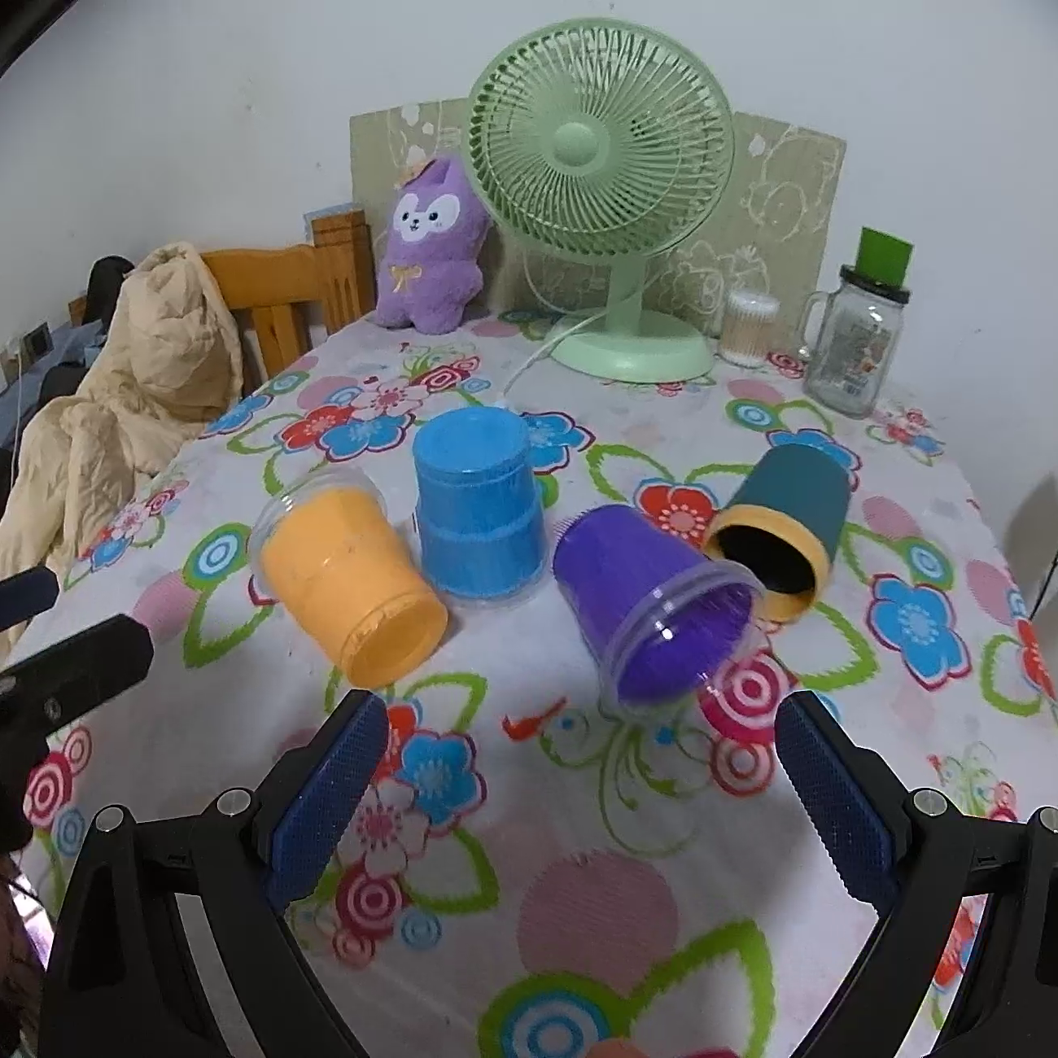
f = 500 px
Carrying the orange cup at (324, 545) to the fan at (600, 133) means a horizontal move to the right in the frame.
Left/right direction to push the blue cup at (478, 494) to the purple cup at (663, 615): right.
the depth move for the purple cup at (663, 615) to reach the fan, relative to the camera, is farther
